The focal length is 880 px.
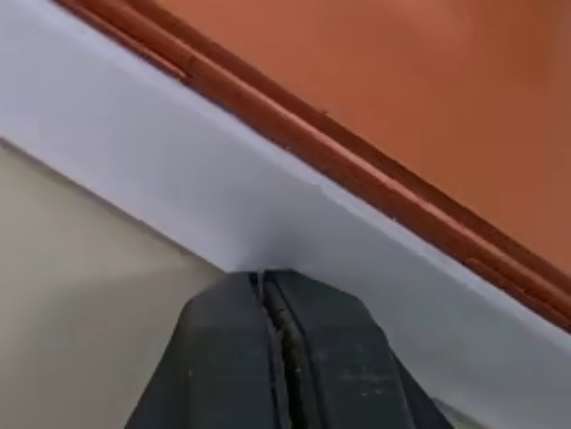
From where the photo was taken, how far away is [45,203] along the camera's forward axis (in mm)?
96

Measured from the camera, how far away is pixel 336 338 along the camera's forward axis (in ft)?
0.245

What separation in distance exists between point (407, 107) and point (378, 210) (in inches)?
0.51

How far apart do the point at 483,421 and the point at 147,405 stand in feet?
0.183

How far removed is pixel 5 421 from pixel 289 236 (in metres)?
0.035

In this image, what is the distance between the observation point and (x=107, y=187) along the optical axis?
0.096 m

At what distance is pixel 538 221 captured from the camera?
0.105 metres

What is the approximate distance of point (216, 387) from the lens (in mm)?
68

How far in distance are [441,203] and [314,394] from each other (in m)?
0.037

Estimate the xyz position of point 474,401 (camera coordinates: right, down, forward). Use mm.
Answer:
(22, 23, 109)

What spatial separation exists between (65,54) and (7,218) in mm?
21

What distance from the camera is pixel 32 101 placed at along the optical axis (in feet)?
0.291

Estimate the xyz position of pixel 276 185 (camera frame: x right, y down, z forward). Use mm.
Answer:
(-1, -3, 90)

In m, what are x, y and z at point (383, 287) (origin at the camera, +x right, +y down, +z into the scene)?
(0.010, 0.008, 0.098)

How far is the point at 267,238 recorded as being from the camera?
0.315ft

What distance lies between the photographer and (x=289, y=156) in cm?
8.9

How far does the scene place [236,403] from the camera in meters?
0.067
